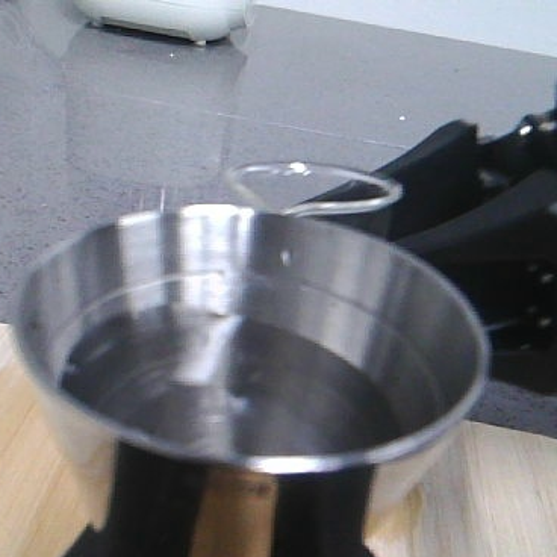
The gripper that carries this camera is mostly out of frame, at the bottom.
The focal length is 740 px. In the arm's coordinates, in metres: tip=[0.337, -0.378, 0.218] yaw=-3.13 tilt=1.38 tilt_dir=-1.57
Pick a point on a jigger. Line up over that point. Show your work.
Jigger: pixel (253, 374)
Spot straight below the gripper: (216, 545)
Error right in the image ≈ 0.001 m
Error up in the image ≈ 0.001 m
Image right, in the arm's axes = (cos(yaw), sin(yaw)) = (cos(-3.13), sin(-3.13)) = (-1.000, -0.012)
Image up, in the arm's axes = (-sin(yaw), cos(yaw)) = (0.012, -1.000)
Move = error right × image right + error up × image up = 0.001 × (-1.000, -0.012) + 0.001 × (0.012, -1.000) = (-0.001, -0.001) m
Target = tip + move = (0.337, -0.378) + (-0.001, -0.001) = (0.336, -0.379) m
Length of the move = √((-0.001)² + (-0.001)²) = 0.001 m
Already lined up (within 0.02 m)? 0.001 < 0.02, so yes
